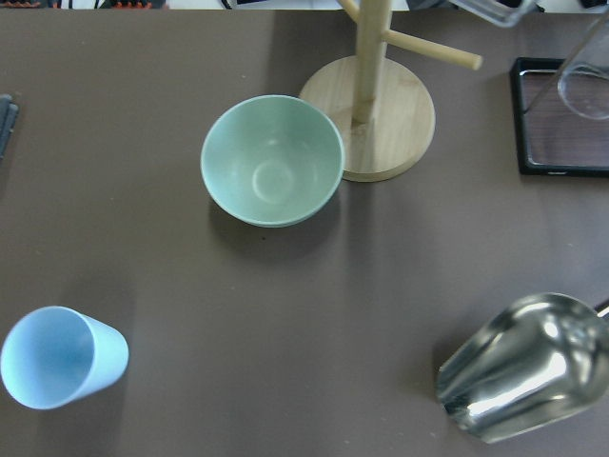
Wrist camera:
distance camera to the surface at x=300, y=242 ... 0.445 meters
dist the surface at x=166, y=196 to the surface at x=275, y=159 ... 0.123 meters
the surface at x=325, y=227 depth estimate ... 0.448 meters
